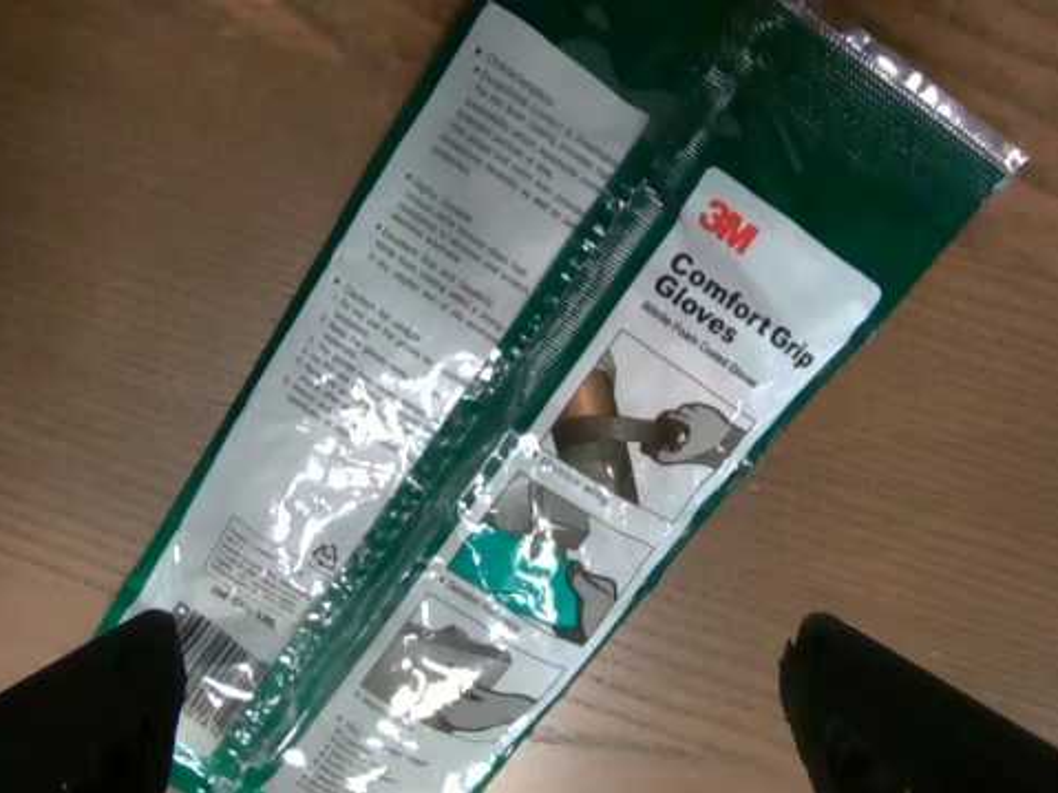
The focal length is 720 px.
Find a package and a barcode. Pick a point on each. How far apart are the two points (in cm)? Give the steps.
Package: at (672, 188), depth ≈ 19.0 cm
Barcode: at (224, 670), depth ≈ 24.0 cm
Offset in the image plane ≈ 20.1 cm
Depth offset = 24.0 − 19.0 = 5.0 cm
Distance = √(offset in the image plane² + depth offset²) = √(20.1² + 5.0²) = 20.7 cm
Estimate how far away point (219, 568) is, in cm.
23.1
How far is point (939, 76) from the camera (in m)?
0.18
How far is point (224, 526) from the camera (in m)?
0.23
